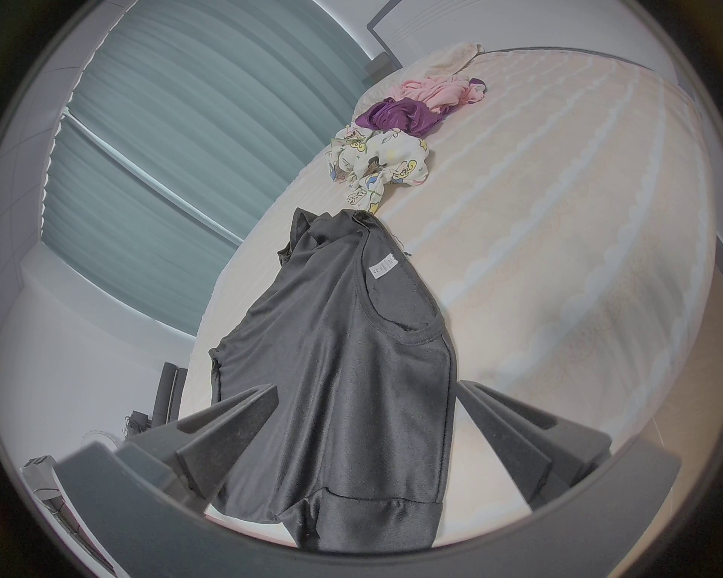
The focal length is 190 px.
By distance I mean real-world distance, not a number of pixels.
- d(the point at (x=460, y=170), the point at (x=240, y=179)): 161.1 centimeters
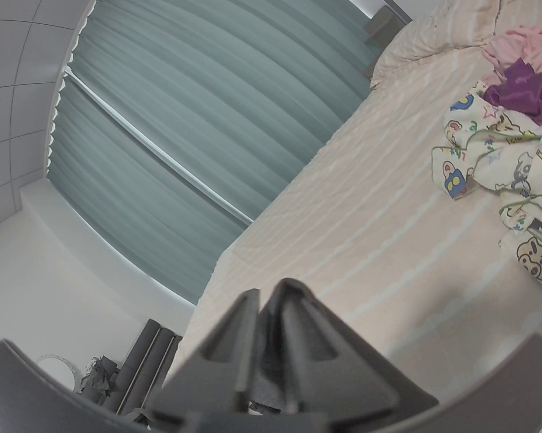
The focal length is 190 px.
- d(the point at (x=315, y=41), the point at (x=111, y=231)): 274.6 centimeters
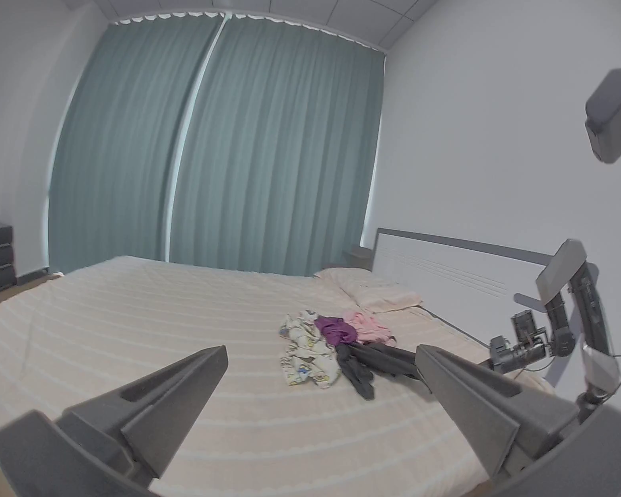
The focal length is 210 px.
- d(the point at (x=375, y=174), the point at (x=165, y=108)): 204.2 centimeters
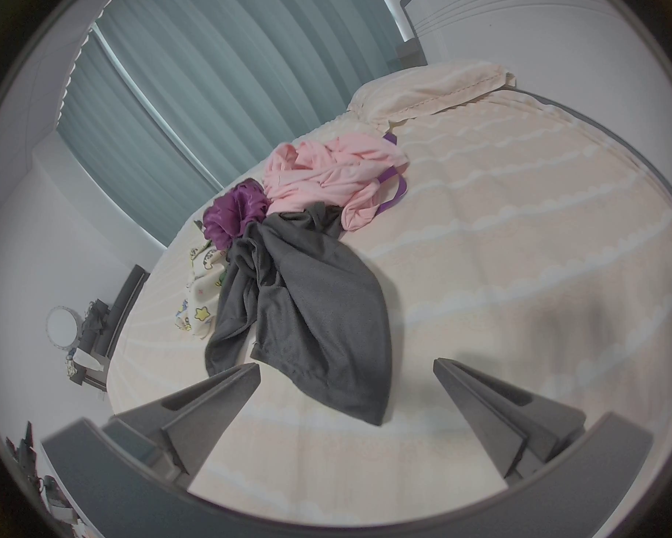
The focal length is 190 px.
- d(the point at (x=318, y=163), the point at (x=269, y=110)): 129.2 centimeters
